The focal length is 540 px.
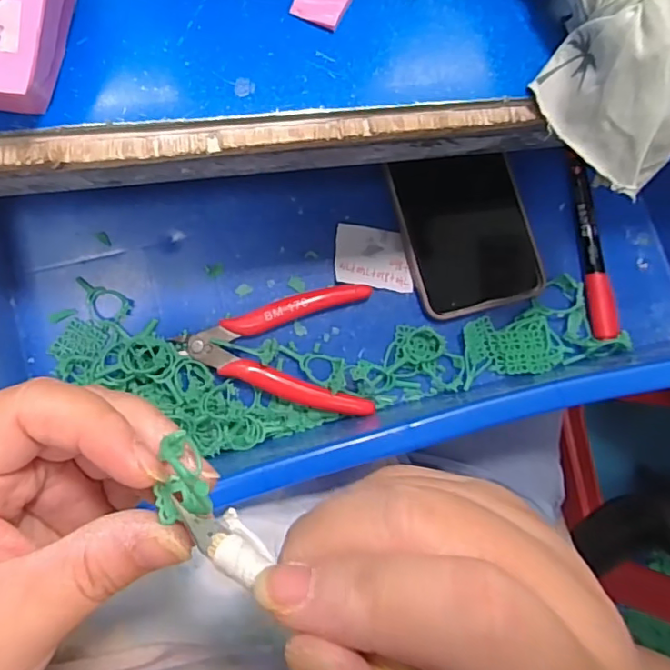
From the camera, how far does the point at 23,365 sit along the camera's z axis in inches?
11.67

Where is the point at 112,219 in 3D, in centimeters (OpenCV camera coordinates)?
(-13.8, -7.1, 30.4)

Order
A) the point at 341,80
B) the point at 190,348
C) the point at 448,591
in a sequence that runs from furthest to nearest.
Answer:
the point at 190,348 → the point at 341,80 → the point at 448,591

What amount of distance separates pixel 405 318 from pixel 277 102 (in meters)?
0.184

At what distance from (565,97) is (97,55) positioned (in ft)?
0.591

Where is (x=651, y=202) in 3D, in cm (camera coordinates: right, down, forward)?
(19.2, -8.8, 36.8)

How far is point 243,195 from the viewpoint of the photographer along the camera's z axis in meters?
0.323

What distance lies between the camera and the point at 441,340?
1.126 ft

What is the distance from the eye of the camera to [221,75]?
0.627ft

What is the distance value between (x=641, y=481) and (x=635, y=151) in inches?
38.56

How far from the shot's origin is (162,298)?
12.52 inches

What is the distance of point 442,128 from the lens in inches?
8.38

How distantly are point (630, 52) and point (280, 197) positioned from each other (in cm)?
19.6

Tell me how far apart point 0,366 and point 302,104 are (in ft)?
0.701

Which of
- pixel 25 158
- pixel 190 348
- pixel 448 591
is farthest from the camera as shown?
pixel 190 348

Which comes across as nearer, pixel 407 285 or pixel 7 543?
pixel 7 543

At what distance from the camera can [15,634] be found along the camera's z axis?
133mm

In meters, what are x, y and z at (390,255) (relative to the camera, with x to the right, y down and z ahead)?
(0.031, -0.054, 0.347)

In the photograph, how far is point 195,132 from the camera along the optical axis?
192 millimetres

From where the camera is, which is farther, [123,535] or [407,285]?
[407,285]

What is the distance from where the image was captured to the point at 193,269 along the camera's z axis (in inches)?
12.62

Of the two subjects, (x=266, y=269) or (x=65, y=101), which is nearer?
(x=65, y=101)

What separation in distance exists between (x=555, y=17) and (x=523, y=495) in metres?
0.282
